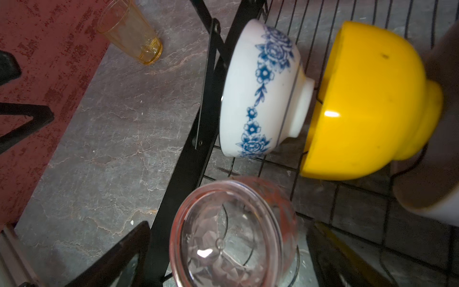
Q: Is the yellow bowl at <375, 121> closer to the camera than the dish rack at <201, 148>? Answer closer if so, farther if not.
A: closer
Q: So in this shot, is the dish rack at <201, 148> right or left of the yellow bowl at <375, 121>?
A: left
